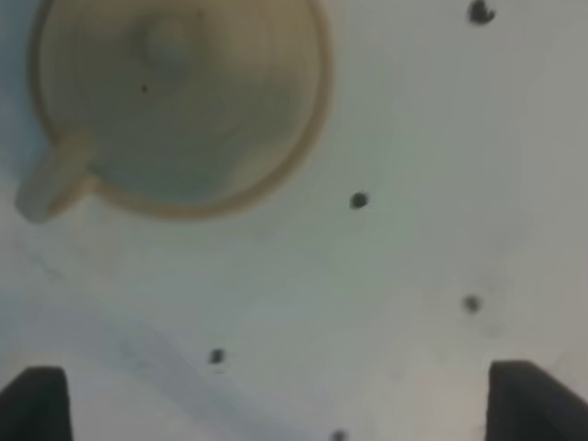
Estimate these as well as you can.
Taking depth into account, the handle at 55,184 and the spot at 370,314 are 0.13 metres apart.
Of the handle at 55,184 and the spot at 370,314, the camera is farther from the spot at 370,314.
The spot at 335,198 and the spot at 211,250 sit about 0.05 metres from each other.
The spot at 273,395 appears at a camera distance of 0.31 metres.
